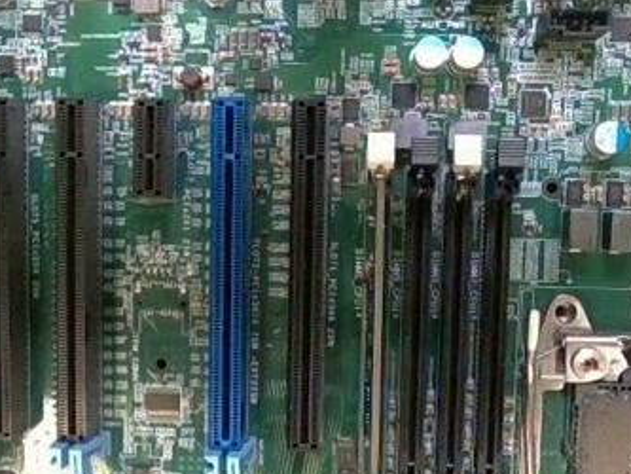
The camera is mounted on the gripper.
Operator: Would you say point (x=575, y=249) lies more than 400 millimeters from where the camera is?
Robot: No.
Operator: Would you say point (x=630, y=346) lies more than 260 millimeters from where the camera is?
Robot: No.
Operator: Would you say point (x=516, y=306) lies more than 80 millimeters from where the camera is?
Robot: Yes.
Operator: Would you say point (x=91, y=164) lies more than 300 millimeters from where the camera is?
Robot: No.
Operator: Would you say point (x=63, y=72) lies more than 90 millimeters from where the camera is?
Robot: Yes.
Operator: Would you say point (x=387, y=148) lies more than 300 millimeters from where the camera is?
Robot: No.
